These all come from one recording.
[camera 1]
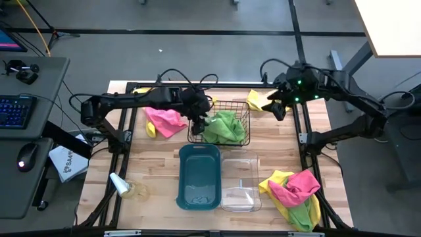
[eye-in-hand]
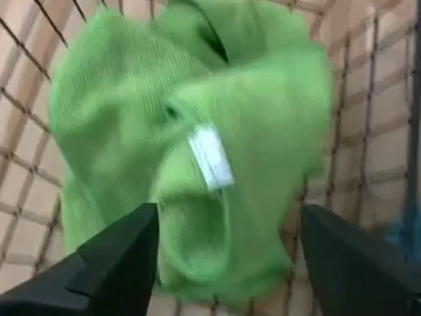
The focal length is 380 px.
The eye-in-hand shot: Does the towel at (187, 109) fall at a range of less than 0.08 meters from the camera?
no
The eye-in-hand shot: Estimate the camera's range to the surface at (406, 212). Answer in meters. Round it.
about 0.17 meters
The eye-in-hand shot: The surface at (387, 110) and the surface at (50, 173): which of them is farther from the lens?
the surface at (387, 110)
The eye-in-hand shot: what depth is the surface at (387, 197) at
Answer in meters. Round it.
about 0.30 meters
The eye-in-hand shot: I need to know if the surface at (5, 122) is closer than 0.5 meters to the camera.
yes
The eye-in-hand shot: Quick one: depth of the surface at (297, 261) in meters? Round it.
about 0.28 meters
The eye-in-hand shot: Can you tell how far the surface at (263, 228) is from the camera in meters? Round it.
about 0.20 meters
